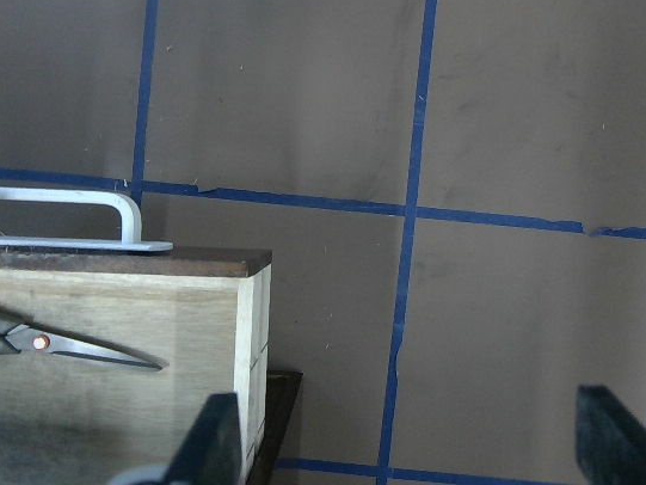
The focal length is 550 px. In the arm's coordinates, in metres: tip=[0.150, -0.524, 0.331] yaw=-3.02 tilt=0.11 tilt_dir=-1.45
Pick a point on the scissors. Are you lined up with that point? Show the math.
Scissors: pixel (4, 332)
Spot straight below the gripper: (381, 269)
Error right in the picture ≈ -0.258 m
Error up in the picture ≈ -0.024 m
Picture right, in the arm's axes = (cos(yaw), sin(yaw)) = (cos(-3.02), sin(-3.02)) = (-0.993, -0.121)
Picture up, in the arm's axes = (-sin(yaw), cos(yaw)) = (0.121, -0.993)
Move = error right × picture right + error up × picture up = -0.258 × (-0.993, -0.121) + (-0.024) × (0.121, -0.993) = (0.253, 0.055) m
Target = tip + move = (0.150, -0.524) + (0.253, 0.055) = (0.403, -0.469) m
Distance to move = √(0.253² + 0.055²) = 0.259 m
Lined up (within 0.02 m)? 0.259 ≥ 0.02, so no
